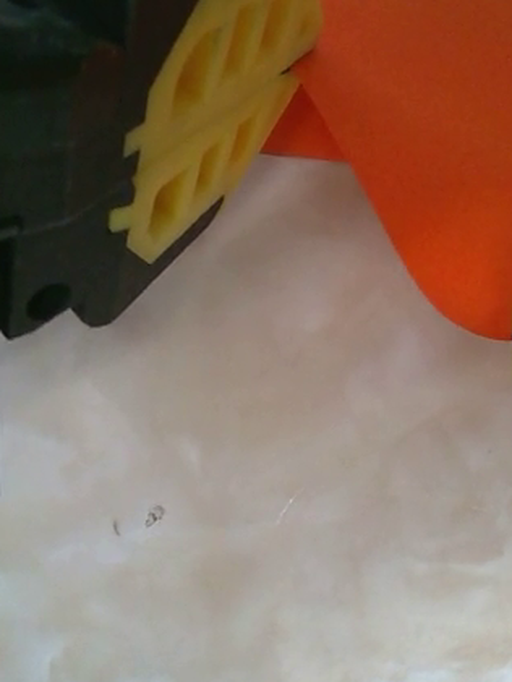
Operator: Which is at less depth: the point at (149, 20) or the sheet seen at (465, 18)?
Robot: The point at (149, 20).
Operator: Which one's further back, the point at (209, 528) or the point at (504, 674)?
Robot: The point at (209, 528).
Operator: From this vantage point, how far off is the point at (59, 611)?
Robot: 0.154 m.
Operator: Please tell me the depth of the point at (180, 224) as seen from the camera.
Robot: 0.097 m.
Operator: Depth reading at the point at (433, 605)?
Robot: 0.132 m.
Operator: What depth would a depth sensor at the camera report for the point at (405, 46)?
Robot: 0.143 m.
